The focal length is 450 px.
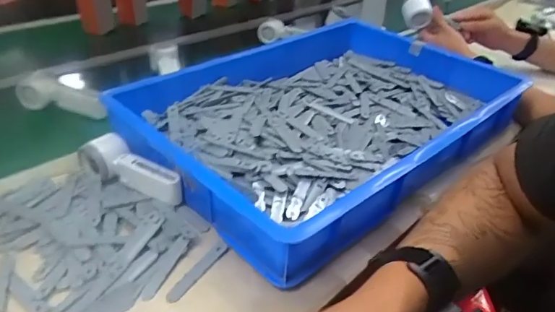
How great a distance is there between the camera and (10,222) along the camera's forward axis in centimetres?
54.2

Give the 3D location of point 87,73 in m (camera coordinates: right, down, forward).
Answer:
(-0.424, -0.185, 1.002)

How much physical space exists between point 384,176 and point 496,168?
13.9 centimetres

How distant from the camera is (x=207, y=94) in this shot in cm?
72.8

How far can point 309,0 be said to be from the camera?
1858mm

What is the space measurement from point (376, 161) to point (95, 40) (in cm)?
92.5

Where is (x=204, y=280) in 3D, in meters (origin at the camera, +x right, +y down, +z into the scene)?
(-0.079, 0.135, 0.486)

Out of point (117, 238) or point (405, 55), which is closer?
point (117, 238)

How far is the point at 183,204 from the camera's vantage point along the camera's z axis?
1.926ft

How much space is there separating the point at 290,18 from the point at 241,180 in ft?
3.139

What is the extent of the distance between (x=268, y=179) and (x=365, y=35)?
0.533m

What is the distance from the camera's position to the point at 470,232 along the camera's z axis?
36.9 centimetres

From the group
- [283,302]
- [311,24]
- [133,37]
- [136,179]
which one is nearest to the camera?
[283,302]

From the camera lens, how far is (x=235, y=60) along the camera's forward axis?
2.610 feet

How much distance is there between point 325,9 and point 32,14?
882 millimetres

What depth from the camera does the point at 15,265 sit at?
0.495 metres

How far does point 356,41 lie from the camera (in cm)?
96.3

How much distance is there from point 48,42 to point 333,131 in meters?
0.894

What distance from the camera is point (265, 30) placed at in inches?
44.70

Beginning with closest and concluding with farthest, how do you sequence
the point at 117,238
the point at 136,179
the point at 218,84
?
the point at 117,238, the point at 136,179, the point at 218,84

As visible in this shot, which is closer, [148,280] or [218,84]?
[148,280]

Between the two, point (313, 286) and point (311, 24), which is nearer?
point (313, 286)

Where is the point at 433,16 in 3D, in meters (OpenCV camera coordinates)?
(0.329, -0.295, 0.946)
